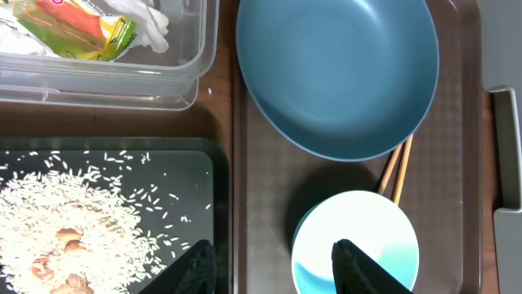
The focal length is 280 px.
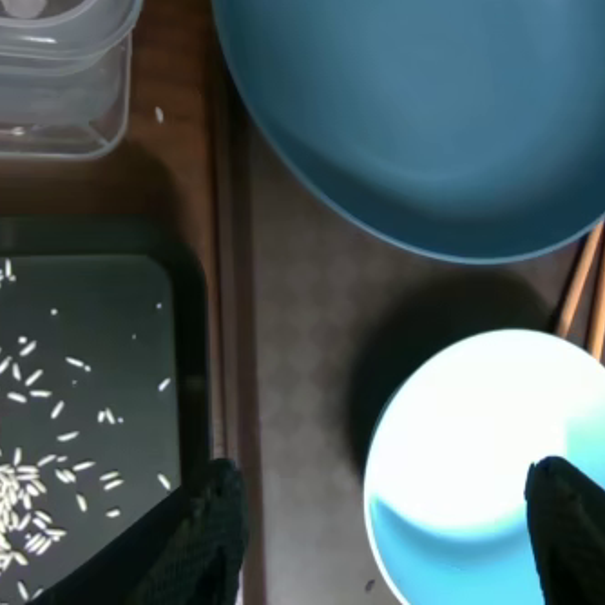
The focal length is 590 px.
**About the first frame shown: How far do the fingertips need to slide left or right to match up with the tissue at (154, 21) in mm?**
left: 86

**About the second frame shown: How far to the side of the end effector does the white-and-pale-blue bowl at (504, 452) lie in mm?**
right: 57

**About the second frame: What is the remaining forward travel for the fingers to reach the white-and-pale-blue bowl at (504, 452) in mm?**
140

